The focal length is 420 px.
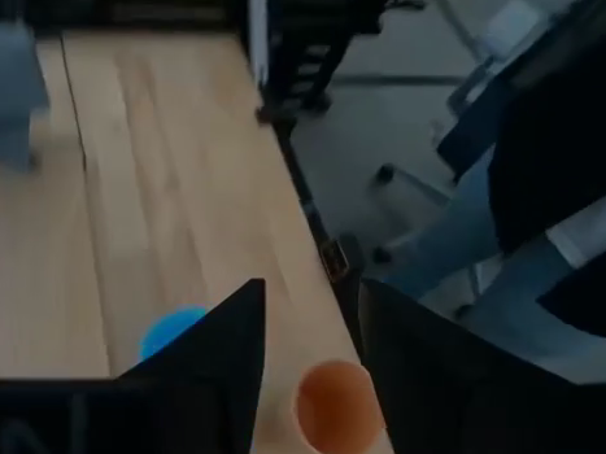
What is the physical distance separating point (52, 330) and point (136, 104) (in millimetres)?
330

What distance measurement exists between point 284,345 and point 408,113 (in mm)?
1803

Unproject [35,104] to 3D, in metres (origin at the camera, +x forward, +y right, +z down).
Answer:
(0.365, -0.242, -0.111)

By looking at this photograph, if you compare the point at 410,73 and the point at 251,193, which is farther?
the point at 410,73

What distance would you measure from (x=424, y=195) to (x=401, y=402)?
1.830 meters

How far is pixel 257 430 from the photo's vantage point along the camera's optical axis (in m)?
0.427

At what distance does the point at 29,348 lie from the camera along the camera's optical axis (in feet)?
1.170

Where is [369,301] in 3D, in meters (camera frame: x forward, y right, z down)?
(0.096, 0.015, 0.017)

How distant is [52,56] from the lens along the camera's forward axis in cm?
55.5

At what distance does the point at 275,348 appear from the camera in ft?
1.551

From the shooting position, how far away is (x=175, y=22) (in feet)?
2.144

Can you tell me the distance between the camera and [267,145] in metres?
0.610

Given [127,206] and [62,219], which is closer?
[62,219]

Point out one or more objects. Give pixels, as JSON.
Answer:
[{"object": "person", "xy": [589, 187]}, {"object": "orange cup", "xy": [336, 407]}]

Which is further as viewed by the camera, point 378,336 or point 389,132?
point 389,132

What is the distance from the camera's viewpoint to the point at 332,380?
390 mm

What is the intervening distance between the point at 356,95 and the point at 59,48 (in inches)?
62.91

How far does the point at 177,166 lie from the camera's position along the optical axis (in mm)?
542
